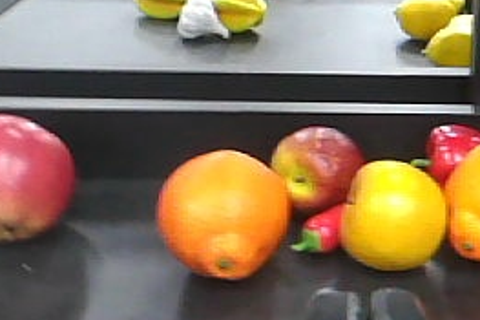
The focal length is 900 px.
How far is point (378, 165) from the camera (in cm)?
69.2
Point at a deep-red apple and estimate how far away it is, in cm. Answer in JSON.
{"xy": [24, 165], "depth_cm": 69.0}
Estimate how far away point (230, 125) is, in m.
0.819
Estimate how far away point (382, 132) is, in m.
0.823
